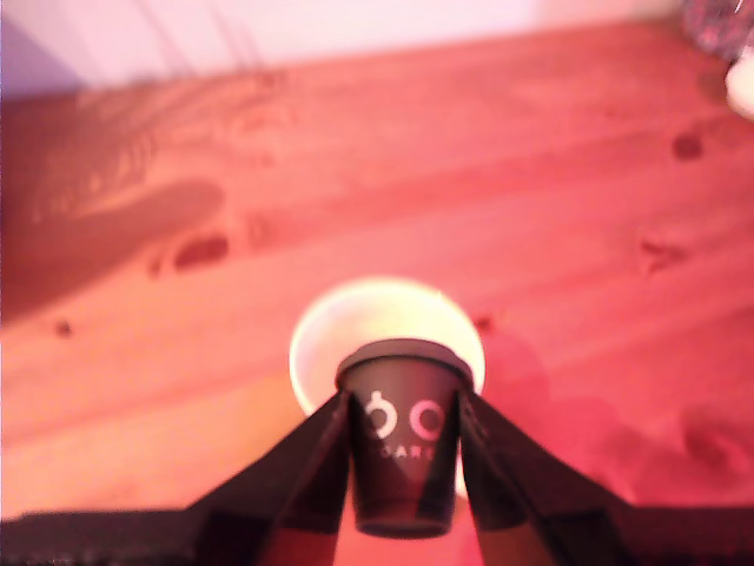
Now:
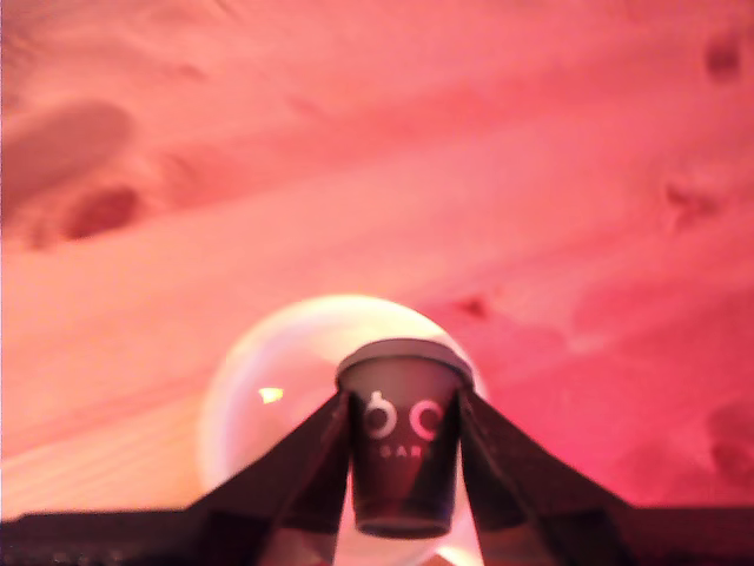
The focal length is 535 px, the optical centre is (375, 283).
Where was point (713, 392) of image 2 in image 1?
[684, 394]
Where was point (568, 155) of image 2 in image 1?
[559, 216]
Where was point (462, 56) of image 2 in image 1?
[474, 147]
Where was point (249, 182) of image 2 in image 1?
[308, 233]
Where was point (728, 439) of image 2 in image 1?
[699, 431]
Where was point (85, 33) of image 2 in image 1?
[191, 132]
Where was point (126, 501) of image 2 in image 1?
[207, 456]
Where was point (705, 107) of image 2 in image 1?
[673, 183]
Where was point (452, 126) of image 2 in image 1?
[466, 196]
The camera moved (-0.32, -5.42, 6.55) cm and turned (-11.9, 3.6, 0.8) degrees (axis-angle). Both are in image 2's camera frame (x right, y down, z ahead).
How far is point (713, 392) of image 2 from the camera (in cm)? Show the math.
Match in image 1: (684, 394)
Lens distortion: small
With the camera's turn undone = (684, 394) rotated by (11.9, -3.6, -0.8) degrees = (636, 276)
Disparity in y = 276 - 392 = -116 px
Pixels from centre = 276 - 283 = -7 px
Depth = (focal length * move down - pixels from centre * move ahead) / disparity = (535 * (-5.42) - (-7) * 6.55) / (-116) = (-2899.7 - (-45.85)) / (-116) = -2853.85 / (-116) = 24.6 cm
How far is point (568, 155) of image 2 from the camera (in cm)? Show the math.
Match in image 1: (559, 216)
Lens distortion: small
With the camera's turn undone = (559, 216) rotated by (11.9, -3.6, -0.8) degrees = (528, 98)
Disparity in y = 98 - 155 = -57 px
Pixels from centre = 98 - 283 = -185 px
Depth = (focal length * move down - pixels from centre * move ahead) / disparity = (535 * (-5.42) - (-185) * 6.55) / (-57) = (-2899.7 - (-1211.75)) / (-57) = -1687.95 / (-57) = 29.6 cm
